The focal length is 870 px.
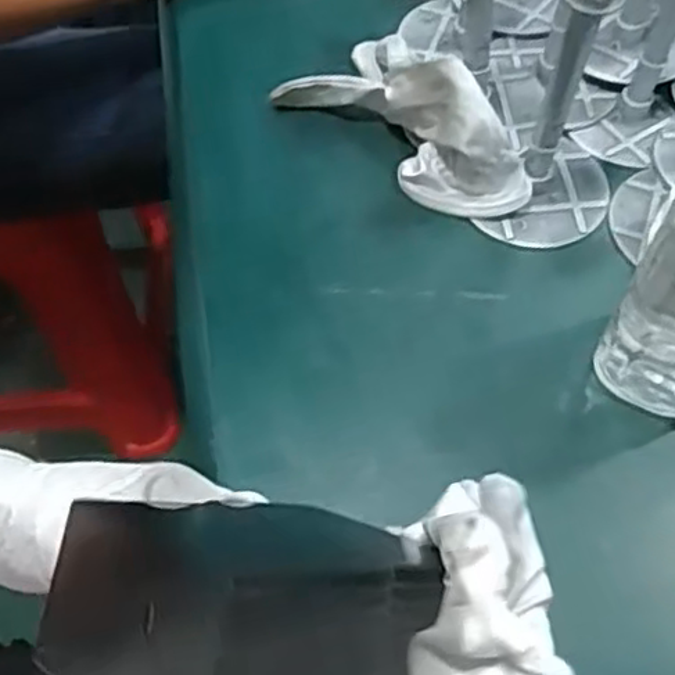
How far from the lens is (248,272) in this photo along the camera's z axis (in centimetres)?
53.7

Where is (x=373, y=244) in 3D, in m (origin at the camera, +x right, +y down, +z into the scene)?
(0.021, -0.057, 0.533)

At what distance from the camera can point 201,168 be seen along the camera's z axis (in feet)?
1.90

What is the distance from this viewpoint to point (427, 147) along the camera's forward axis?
547 millimetres

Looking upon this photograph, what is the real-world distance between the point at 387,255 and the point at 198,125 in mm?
170

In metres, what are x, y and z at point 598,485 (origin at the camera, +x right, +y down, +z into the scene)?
(0.134, 0.076, 0.452)

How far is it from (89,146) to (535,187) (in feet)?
1.29

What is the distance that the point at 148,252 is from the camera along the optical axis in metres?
1.43

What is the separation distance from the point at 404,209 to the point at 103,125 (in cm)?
31.0

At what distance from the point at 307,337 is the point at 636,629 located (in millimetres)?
227

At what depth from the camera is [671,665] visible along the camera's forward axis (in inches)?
16.18

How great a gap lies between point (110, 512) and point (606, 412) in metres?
0.29

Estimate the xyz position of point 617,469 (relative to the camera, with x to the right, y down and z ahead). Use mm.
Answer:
(145, 68, 456)

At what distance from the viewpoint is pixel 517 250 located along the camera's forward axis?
0.53m

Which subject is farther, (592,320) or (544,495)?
(592,320)

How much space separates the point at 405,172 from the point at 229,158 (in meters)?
0.12

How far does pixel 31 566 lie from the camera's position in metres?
0.32

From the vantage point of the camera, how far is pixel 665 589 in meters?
0.43

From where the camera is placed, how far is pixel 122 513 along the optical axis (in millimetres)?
279
